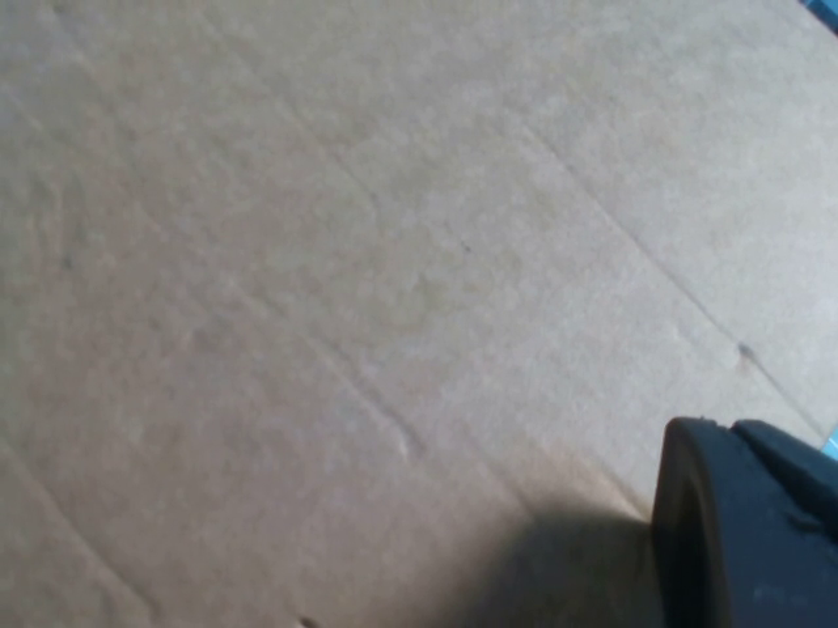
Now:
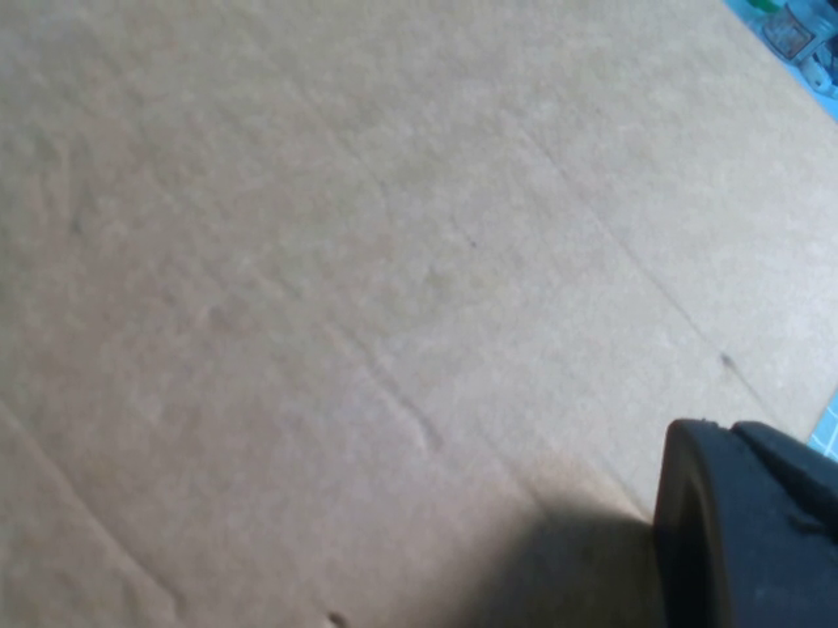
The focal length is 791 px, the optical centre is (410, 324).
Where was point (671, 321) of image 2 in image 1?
[683, 313]
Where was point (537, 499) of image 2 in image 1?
[524, 501]
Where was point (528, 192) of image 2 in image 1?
[528, 191]
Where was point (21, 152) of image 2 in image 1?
[19, 195]
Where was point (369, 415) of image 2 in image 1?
[350, 426]
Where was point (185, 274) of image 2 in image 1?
[170, 298]
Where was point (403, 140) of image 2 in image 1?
[396, 149]
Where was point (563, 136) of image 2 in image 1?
[570, 129]
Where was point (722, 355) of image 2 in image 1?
[739, 345]
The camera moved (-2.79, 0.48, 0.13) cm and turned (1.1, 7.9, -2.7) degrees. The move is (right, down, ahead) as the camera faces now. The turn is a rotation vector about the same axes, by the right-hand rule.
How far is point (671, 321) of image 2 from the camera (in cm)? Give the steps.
Same point in image 1: (683, 313)
Lens distortion: small
With the camera's turn undone = (683, 313) rotated by (-1.1, -7.9, 2.7) degrees = (566, 338)
Disparity in x = 566 - 671 = -105 px
Pixels from centre = 566 - 410 = 156 px
Depth = (focal length * move right - pixels from centre * move ahead) / disparity = (791 * (-2.79) - 156 * 0.13) / (-105) = (-2206.89 - 20.28) / (-105) = -2227.17 / (-105) = 21.2 cm
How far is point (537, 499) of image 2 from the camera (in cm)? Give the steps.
Same point in image 1: (524, 501)
Lens distortion: small
With the camera's turn undone = (524, 501) rotated by (-1.1, -7.9, 2.7) degrees = (406, 518)
Disparity in x = 406 - 537 = -131 px
Pixels from centre = 406 - 410 = -4 px
Depth = (focal length * move right - pixels from centre * move ahead) / disparity = (791 * (-2.79) - (-4) * 0.13) / (-131) = (-2206.89 - (-0.52)) / (-131) = -2206.37 / (-131) = 16.8 cm
